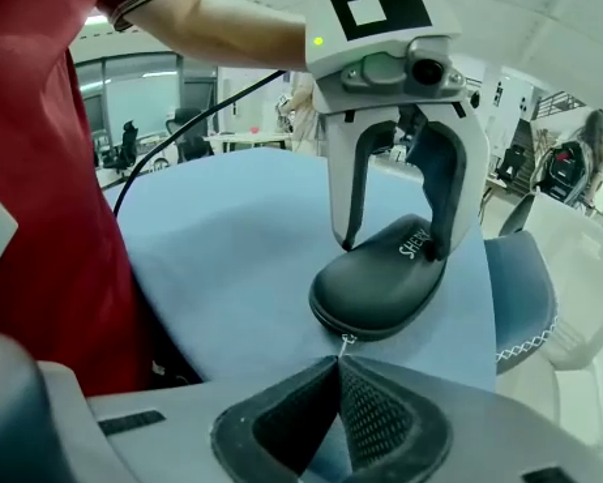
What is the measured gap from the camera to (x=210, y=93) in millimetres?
3982

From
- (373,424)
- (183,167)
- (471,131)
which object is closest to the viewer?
(373,424)

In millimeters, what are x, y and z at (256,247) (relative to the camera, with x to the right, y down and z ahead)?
(-50, 6, 219)

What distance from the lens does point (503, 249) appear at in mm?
220

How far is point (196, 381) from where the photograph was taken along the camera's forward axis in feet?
0.343

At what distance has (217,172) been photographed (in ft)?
1.590

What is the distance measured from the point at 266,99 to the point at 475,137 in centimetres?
569.1

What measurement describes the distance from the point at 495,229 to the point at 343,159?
11.056 ft

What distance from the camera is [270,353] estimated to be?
0.120 metres

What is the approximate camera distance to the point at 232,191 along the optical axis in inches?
14.59

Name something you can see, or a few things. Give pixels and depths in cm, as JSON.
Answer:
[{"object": "case", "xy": [379, 283], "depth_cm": 12.2}]

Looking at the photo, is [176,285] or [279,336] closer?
[279,336]

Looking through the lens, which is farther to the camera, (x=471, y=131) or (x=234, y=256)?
(x=234, y=256)

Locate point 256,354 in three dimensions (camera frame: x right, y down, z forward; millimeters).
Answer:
(-32, 73, 119)

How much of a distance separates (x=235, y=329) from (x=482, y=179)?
0.200m

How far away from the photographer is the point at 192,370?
109 mm

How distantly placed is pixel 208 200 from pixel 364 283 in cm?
30.8

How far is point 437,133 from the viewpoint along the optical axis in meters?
0.102
